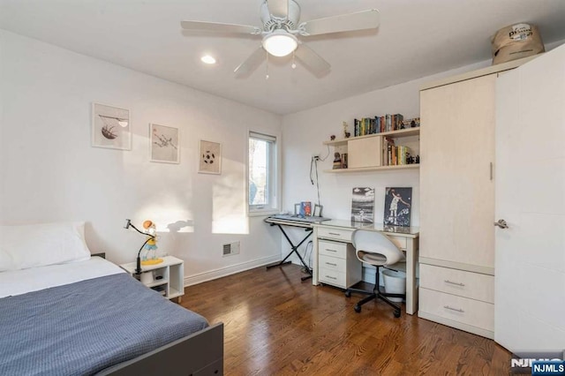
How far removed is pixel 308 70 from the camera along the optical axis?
9.16 ft

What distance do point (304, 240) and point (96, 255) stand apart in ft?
8.27

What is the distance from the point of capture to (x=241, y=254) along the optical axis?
152 inches

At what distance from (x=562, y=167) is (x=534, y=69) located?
0.70m

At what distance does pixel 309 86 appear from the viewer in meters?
3.23

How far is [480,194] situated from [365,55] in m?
1.60

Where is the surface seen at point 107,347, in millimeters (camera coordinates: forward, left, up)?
(1036, 692, -630)

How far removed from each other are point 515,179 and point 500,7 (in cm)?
121

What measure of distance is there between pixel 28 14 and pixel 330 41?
91.1 inches

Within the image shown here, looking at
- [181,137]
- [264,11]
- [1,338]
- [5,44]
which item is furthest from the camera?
[181,137]

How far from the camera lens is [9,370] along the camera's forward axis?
0.89 meters

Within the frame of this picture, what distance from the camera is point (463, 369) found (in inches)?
69.2

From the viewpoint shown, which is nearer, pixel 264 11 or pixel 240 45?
pixel 264 11

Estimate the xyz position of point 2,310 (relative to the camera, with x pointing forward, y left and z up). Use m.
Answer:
(1.34, 1.43, -0.63)

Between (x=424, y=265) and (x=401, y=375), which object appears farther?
(x=424, y=265)

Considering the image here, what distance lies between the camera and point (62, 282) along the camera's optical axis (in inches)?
69.3

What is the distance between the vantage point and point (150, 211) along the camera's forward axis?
296cm

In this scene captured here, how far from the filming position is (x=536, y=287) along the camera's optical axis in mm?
1736

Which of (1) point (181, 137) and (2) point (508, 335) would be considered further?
(1) point (181, 137)

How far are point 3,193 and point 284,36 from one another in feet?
8.24

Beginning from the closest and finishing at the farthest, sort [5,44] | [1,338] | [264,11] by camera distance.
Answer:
[1,338] → [264,11] → [5,44]

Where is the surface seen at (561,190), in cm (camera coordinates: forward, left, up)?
(159, -169, -1)

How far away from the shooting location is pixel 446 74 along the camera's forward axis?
2844 mm
